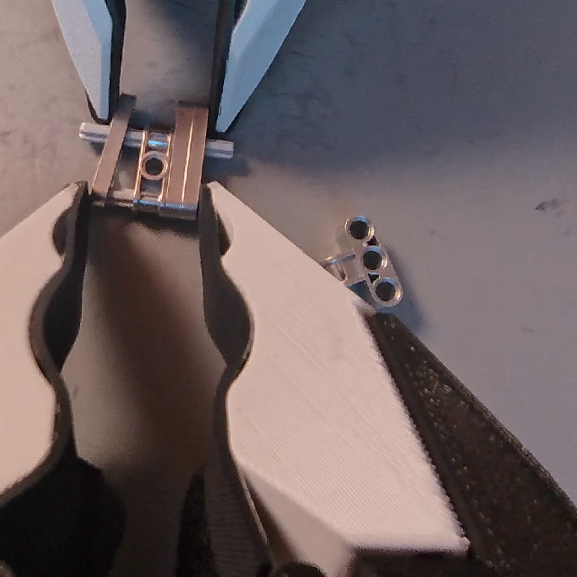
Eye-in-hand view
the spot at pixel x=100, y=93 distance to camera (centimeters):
14
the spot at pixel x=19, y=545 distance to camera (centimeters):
7
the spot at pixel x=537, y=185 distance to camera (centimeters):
17
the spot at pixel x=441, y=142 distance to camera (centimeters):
17
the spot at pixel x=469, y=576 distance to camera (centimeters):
7
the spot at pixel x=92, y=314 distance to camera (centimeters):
14
